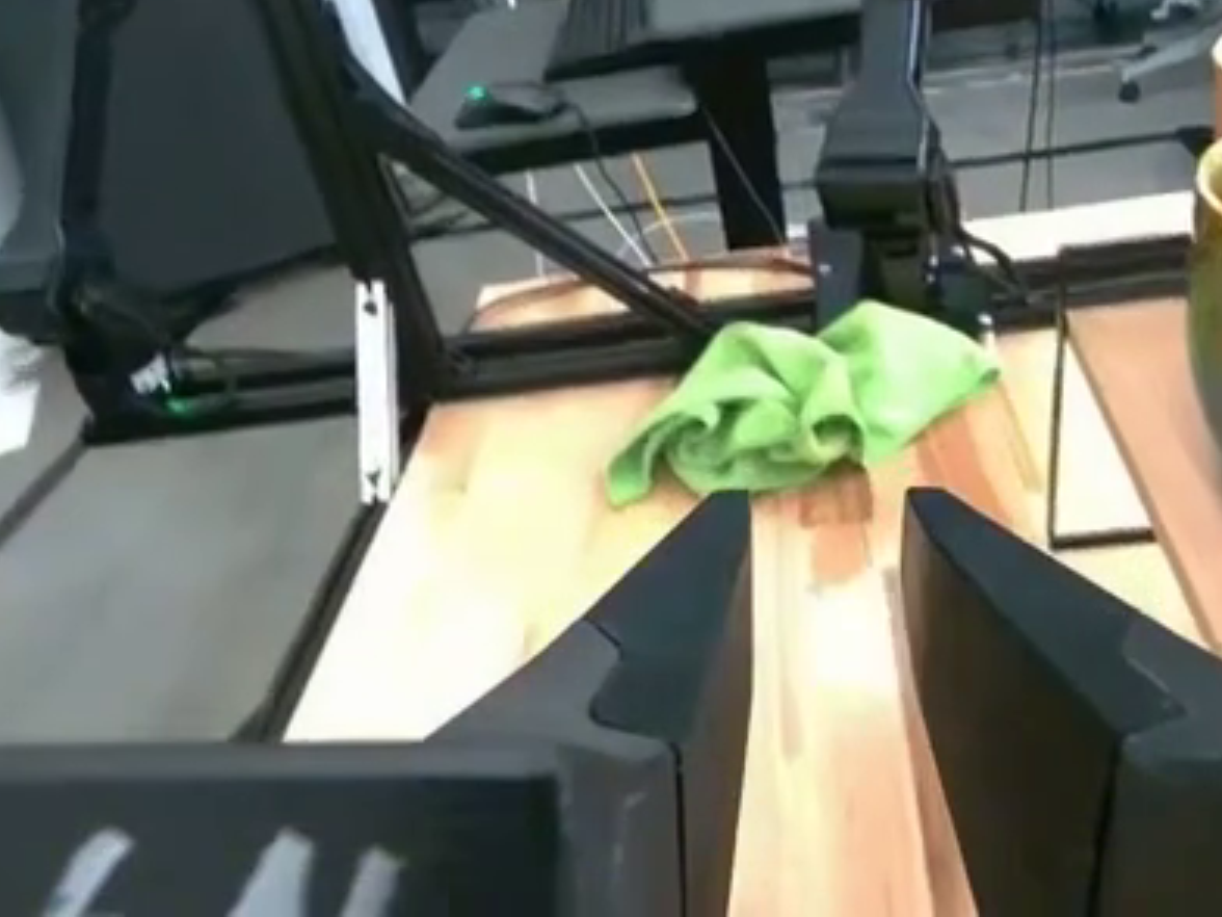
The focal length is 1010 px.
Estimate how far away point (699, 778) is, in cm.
6.3
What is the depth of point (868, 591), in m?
0.57
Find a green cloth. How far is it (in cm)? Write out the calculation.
Position in the image: (790, 403)
Endpoints: (642, 423), (996, 370)
Size in pixels = √((996 − 642)² + (423 − 370)²) = 358 px
Real size ≈ 25.2 cm
Distance from the camera = focal length × real size ÷ size in pixels = 1010 × 25.2 ÷ 358 = 71.1 cm
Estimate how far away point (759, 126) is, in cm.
121.6
